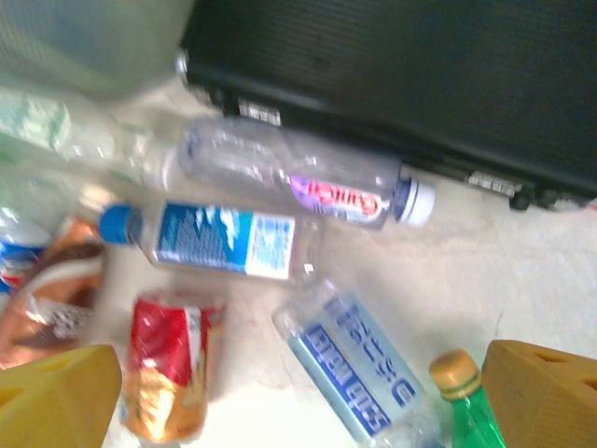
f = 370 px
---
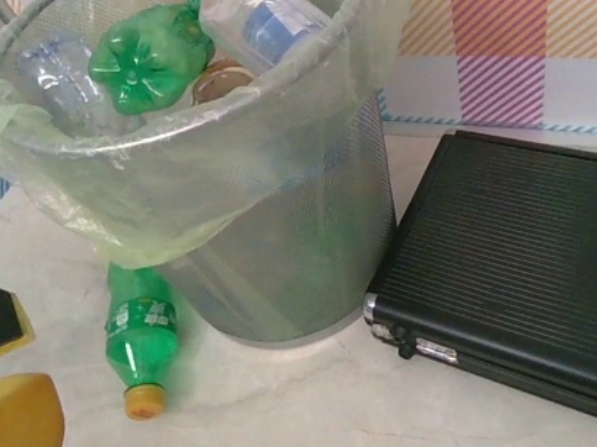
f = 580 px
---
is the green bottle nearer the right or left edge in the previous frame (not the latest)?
right

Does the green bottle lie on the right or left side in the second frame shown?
left

